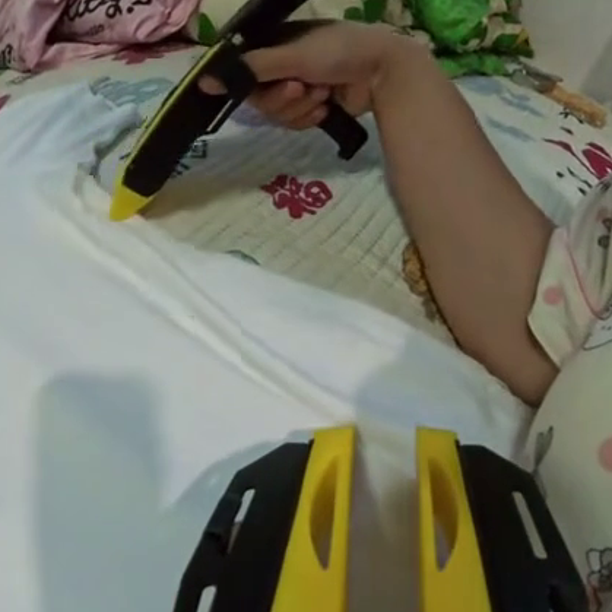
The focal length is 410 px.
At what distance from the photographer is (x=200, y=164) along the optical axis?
0.324m

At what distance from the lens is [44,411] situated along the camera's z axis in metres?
0.174

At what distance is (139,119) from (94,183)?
118 mm

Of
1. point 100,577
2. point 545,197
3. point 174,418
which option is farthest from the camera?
point 545,197

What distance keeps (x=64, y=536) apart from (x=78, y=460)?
0.033 m

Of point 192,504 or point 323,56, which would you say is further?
point 323,56

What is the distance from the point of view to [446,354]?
8.95 inches

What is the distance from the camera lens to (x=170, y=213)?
0.909 feet

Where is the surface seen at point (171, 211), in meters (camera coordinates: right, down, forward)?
(-0.091, -0.067, 0.279)

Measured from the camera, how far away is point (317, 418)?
0.187 m

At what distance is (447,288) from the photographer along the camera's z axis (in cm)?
25.3

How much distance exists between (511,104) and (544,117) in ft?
0.183

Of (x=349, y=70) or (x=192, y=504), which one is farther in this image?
(x=349, y=70)

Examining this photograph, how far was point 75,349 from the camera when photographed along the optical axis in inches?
7.77

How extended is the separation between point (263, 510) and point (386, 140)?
0.253 metres

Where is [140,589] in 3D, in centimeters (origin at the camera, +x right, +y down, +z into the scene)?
(-6.9, 10.2, 12.7)

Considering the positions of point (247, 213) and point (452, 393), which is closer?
point (452, 393)

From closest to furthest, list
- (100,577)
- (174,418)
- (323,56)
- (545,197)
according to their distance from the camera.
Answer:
(100,577) → (174,418) → (323,56) → (545,197)

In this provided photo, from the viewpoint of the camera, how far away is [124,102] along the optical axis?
1.350 ft

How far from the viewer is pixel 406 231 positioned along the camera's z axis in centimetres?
29.6

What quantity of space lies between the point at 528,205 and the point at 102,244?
0.876ft

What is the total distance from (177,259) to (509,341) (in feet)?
0.665

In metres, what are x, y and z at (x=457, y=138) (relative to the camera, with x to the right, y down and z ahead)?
(0.091, -0.112, 0.248)
